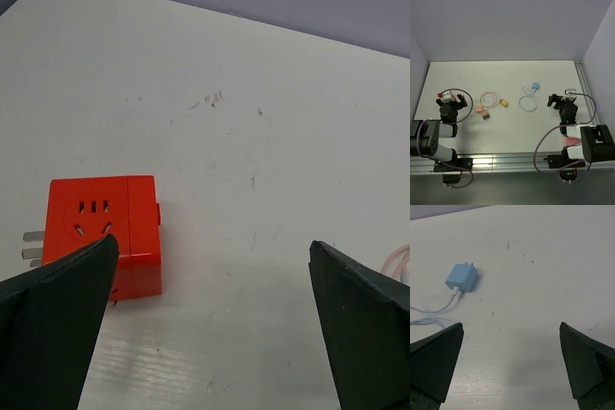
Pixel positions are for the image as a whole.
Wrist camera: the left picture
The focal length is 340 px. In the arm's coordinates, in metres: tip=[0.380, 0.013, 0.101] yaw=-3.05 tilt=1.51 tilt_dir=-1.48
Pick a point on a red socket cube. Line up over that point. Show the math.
Red socket cube: at (87, 218)
Where the gripper would land: (195, 311)
Offset right in the image ≈ -0.067 m
Offset up in the image ≈ 0.028 m
Image right, in the arm's axes = (cos(yaw), sin(yaw)) = (cos(-3.05), sin(-3.05)) = (-0.996, -0.091)
Image up, in the arm's axes = (-sin(yaw), cos(yaw)) = (0.091, -0.996)
Move = offset right × image right + offset up × image up = -0.067 × (-0.996, -0.091) + 0.028 × (0.091, -0.996) = (0.069, -0.022) m
Goal = tip + move = (0.380, 0.013) + (0.069, -0.022) = (0.449, -0.009) m
Length of the move = √(0.069² + (-0.022)²) = 0.072 m
Lined up before the move (within 0.02 m)? 0.072 ≥ 0.02, so no
